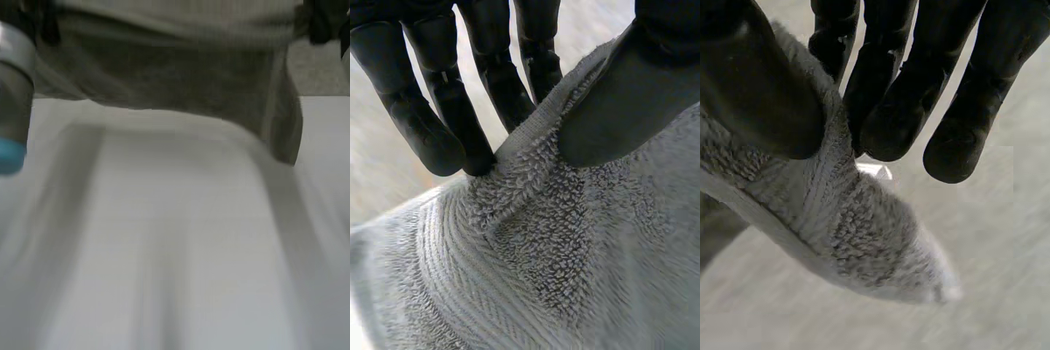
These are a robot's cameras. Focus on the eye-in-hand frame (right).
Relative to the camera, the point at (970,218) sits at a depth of 0.586 meters.
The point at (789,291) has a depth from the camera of 0.555 meters.
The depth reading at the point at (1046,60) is 0.650 meters.
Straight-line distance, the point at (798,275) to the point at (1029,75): 0.534 meters.
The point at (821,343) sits 0.539 meters from the camera.
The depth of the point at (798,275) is 0.561 meters.
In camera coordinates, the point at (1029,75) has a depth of 0.643 meters.
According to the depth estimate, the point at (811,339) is 0.540 meters from the camera.
